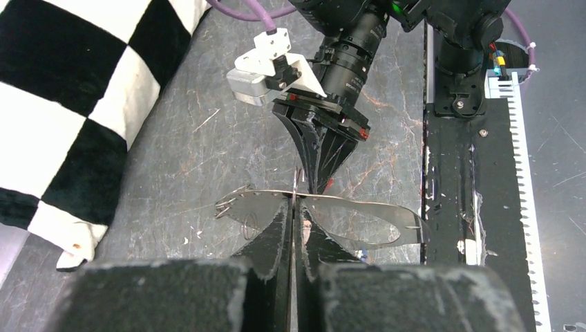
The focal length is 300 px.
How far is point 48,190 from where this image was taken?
44.9 centimetres

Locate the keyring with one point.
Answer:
(262,207)

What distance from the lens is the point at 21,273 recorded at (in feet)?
1.754

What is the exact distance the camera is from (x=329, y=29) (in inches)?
10.78

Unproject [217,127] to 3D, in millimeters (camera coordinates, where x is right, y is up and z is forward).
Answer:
(-151, 74, 562)

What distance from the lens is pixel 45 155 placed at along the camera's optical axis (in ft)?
1.431

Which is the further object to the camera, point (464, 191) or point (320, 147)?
point (464, 191)

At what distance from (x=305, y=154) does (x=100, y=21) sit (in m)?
0.441

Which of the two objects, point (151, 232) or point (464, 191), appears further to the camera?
point (151, 232)

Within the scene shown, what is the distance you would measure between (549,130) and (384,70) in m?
0.254

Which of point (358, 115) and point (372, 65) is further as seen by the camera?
point (372, 65)

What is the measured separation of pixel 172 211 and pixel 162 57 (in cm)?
31.5

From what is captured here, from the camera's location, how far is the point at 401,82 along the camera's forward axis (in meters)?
0.500

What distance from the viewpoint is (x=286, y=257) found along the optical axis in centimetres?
8.0

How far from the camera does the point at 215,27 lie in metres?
0.692

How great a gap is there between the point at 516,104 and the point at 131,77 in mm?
621

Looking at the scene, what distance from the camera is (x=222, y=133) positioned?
0.553 meters

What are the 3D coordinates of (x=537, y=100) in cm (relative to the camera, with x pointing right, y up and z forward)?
(34.7, 9.6, 42.7)
